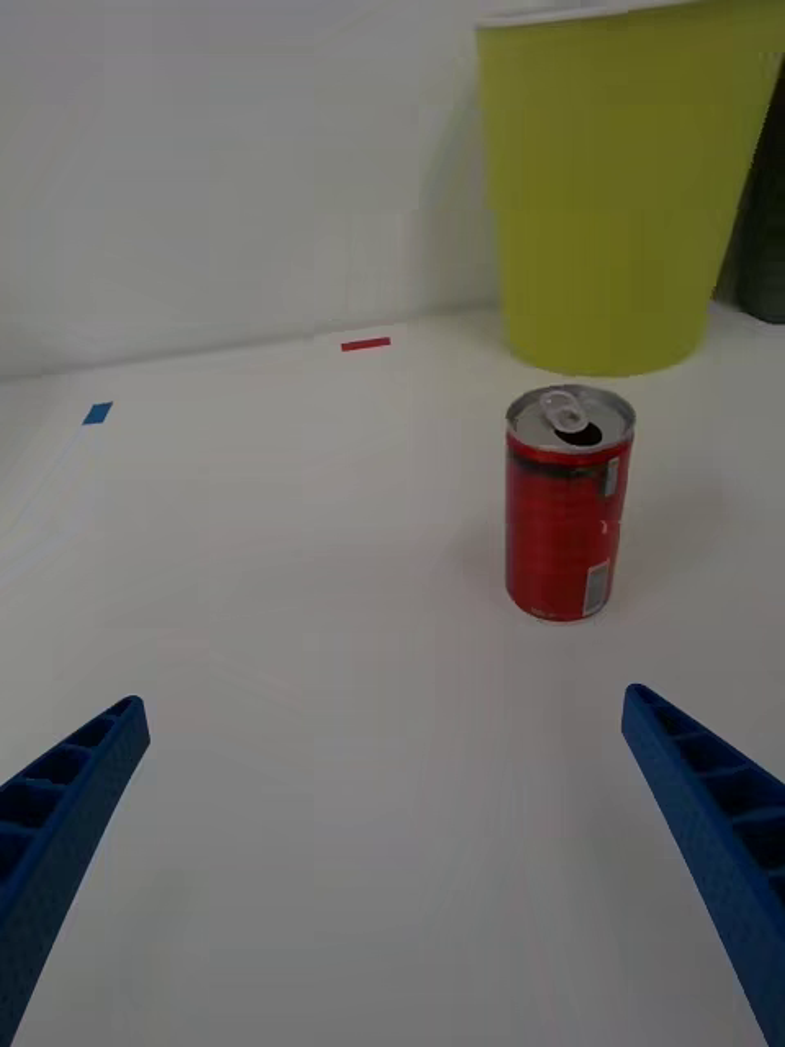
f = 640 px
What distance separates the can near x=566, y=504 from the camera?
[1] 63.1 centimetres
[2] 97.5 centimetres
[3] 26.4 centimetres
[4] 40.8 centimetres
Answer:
[3] 26.4 centimetres
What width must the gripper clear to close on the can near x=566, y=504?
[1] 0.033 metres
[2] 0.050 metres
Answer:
[2] 0.050 metres
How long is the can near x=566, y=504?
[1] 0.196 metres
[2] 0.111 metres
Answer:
[2] 0.111 metres
